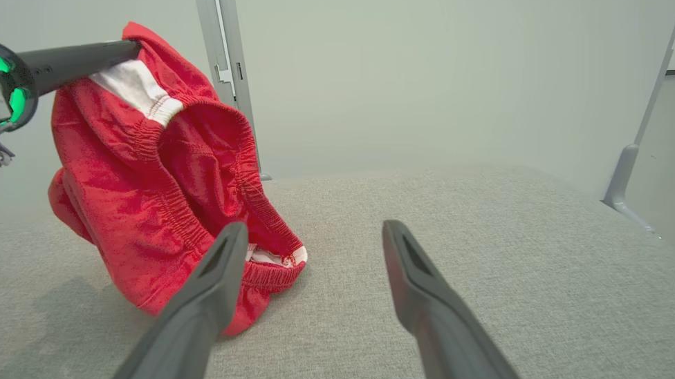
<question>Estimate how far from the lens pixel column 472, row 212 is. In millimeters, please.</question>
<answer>Roughly 399 millimeters.</answer>
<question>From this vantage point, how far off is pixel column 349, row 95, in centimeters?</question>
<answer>78.7 centimeters from the camera.</answer>
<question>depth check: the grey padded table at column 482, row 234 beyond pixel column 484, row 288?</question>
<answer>Yes.</answer>
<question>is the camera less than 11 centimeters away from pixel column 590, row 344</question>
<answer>No.</answer>
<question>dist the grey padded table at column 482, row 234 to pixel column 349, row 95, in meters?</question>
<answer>0.514 meters or so.</answer>
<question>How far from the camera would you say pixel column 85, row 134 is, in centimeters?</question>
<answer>The camera is 21.1 centimeters from pixel column 85, row 134.</answer>
